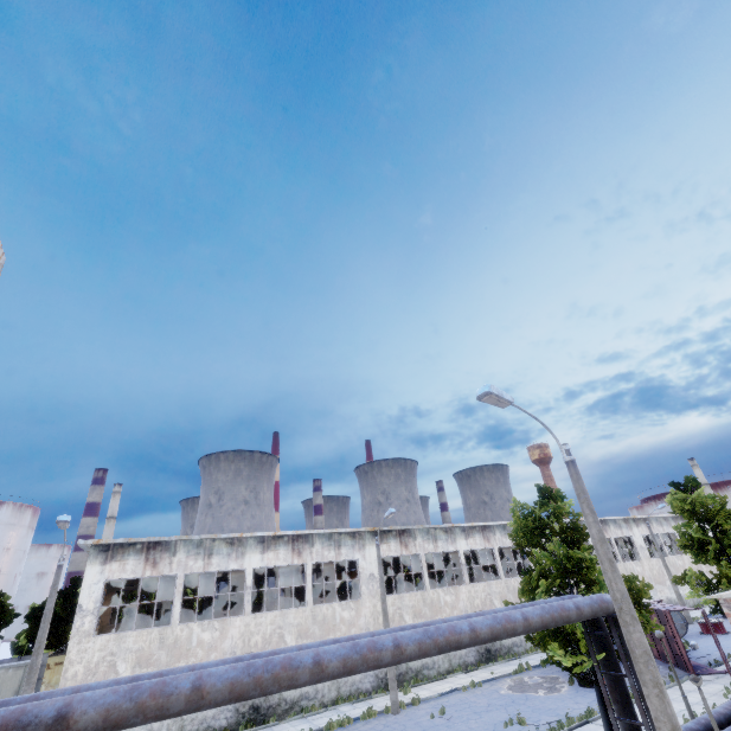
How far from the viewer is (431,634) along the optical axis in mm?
8740

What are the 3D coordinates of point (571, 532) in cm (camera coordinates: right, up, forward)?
(805, -661, 1475)

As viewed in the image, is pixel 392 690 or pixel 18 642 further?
pixel 18 642

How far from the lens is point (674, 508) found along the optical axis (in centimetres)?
2306

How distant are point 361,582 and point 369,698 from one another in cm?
644

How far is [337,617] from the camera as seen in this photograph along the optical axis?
25517mm

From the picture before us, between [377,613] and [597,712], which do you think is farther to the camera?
[377,613]

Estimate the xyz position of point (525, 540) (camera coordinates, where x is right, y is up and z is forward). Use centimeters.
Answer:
(656, -729, 1549)

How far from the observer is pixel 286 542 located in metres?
26.4

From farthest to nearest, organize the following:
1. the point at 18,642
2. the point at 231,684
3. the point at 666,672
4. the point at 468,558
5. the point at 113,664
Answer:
1. the point at 468,558
2. the point at 18,642
3. the point at 666,672
4. the point at 113,664
5. the point at 231,684

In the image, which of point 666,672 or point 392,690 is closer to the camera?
point 392,690

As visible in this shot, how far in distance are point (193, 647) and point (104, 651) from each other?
4.40 m

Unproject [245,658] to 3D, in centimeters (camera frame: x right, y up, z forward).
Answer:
(-251, -617, 782)

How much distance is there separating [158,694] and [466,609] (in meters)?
30.2

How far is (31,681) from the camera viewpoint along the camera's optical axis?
15106 millimetres

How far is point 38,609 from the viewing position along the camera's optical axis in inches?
1432

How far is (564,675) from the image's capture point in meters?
23.8

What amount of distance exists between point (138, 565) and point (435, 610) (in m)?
21.2

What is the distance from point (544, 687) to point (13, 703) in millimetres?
26478

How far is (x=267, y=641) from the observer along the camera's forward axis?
2306 centimetres

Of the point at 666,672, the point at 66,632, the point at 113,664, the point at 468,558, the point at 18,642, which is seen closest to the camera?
the point at 113,664

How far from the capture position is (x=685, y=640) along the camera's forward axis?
27.0 m

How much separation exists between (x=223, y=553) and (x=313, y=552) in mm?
6180
